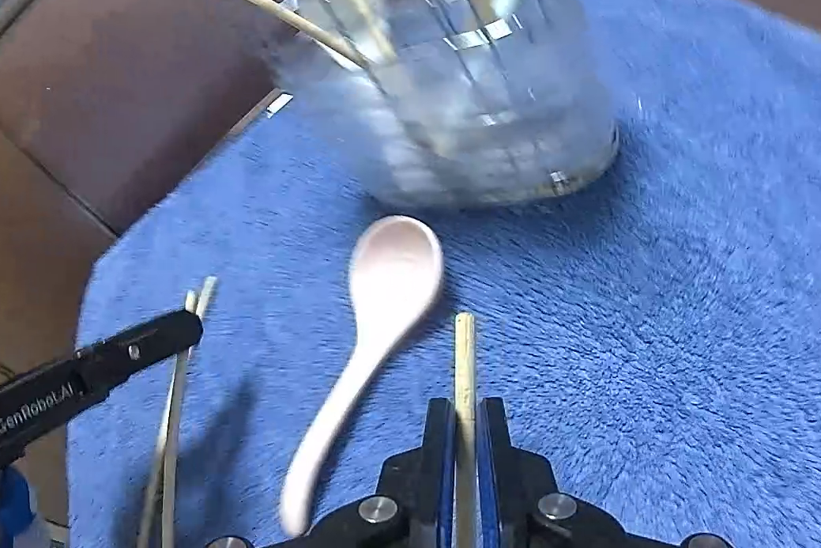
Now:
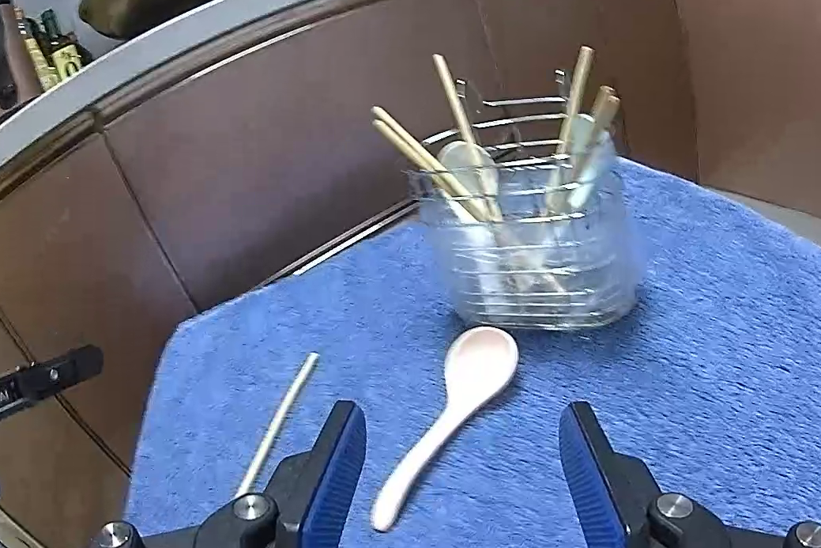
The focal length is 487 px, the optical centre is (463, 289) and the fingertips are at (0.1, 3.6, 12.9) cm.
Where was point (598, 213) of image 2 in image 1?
[541, 23]
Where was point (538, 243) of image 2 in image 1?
[450, 84]
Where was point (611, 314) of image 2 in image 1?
[582, 173]
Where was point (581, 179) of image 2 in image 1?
out of view
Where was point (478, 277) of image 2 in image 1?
[381, 144]
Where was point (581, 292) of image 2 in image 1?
[529, 148]
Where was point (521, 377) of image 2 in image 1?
[459, 283]
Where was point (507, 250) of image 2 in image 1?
[409, 100]
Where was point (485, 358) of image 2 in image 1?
[398, 268]
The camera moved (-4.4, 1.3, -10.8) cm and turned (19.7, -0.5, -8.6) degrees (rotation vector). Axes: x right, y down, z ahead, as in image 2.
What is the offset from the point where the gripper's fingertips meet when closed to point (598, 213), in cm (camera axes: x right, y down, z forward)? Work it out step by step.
Same point in image 1: (541, 23)
Lens distortion: large, but it mostly cancels out here
Corrected for the turn = (541, 23) rotated by (-19.7, 0.5, 8.6) degrees = (560, 224)
Parallax in x = 560 - 598 = -38 px
Pixels from centre = 560 - 463 = 97 px
Depth = (focal length * move right - pixels from centre * move ahead) / parallax = (487 * (-4.4) - 97 * (-10.8)) / (-38) = (-2142.8 - (-1047.6)) / (-38) = -1095.2 / (-38) = 28.8 cm
Right of the camera: about 8.3 cm
Down from the camera: about -4.7 cm
Offset = (right, down, depth) - fingertips = (8.3, -4.7, 28.8) - (0.1, 3.6, 12.9) = (8.2, -8.3, 15.9) cm
Between the fingers? no
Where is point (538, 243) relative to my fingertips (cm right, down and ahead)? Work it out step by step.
Same point in image 1: (450, 84)
Lens distortion: small
Corrected for the turn = (450, 84) rotated by (-19.7, 0.5, 8.6) degrees = (472, 262)
Parallax in x = 472 - 538 = -66 px
Pixels from centre = 472 - 463 = 9 px
Depth = (focal length * move right - pixels from centre * move ahead) / parallax = (487 * (-4.4) - 9 * (-10.8)) / (-66) = (-2142.8 - (-97.2)) / (-66) = -2045.6 / (-66) = 31.0 cm
Right of the camera = (x - centre x) * depth / focal length = (538 - 463) * 31.0 / 487 = 4.8 cm
Down from the camera = (y - centre y) * depth / focal length = (243 - 289) * 31.0 / 487 = -2.9 cm
Offset = (right, down, depth) - fingertips = (4.8, -2.9, 31.0) - (0.1, 3.6, 12.9) = (4.7, -6.5, 18.1) cm
Between the fingers? no
